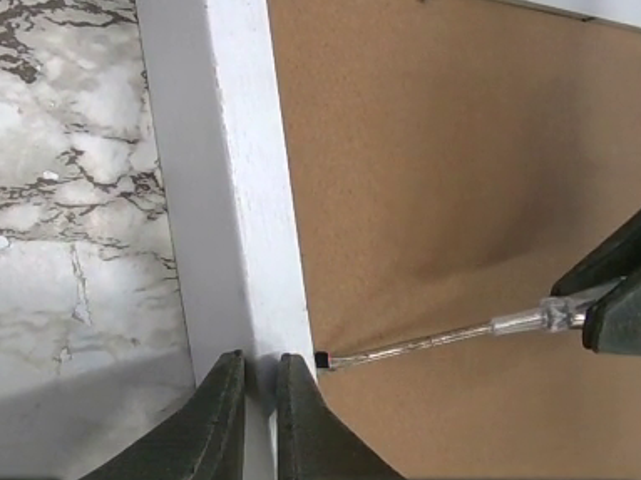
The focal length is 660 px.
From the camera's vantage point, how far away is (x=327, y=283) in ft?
0.566

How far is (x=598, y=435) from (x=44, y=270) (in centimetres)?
27.1

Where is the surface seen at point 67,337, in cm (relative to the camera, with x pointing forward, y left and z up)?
(13.8, 5.4, -2.1)

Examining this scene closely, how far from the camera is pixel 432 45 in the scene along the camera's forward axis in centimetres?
21.3

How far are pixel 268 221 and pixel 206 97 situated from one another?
30 millimetres

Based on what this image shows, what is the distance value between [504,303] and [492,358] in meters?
0.021

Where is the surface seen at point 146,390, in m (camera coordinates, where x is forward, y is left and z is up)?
(0.152, 0.041, -0.036)

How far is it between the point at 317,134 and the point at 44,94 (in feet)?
0.220

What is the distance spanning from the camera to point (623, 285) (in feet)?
0.572

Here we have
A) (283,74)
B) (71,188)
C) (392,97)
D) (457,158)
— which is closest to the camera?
(71,188)

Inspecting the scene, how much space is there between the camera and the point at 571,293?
0.186 metres

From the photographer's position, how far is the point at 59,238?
13.8 centimetres

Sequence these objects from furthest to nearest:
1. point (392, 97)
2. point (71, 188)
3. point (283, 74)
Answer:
1. point (392, 97)
2. point (283, 74)
3. point (71, 188)

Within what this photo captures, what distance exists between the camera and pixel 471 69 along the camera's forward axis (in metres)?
0.230

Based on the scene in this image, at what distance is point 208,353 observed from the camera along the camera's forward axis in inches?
6.15

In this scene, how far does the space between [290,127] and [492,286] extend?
10.9 centimetres

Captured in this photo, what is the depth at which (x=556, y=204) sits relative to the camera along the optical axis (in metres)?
0.277

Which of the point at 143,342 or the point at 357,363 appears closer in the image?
the point at 143,342

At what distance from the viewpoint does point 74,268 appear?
0.459 ft

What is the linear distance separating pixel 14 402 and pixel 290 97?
95 millimetres

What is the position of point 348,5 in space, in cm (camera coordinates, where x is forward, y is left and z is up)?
(18.3, -0.8, 6.3)

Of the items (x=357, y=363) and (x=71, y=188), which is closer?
(x=71, y=188)

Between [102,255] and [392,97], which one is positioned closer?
[102,255]
